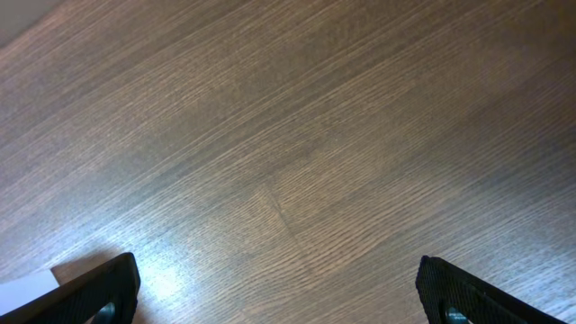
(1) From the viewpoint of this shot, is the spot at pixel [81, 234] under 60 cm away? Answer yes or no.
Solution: Yes.
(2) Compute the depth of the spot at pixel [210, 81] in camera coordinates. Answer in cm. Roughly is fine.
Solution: 29 cm.
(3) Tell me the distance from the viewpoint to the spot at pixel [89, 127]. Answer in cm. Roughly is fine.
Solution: 30 cm.
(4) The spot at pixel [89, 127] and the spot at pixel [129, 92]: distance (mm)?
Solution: 56 mm.
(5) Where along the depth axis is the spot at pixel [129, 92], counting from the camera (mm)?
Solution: 301 mm.
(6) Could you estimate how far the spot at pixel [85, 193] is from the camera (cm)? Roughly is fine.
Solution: 30 cm.
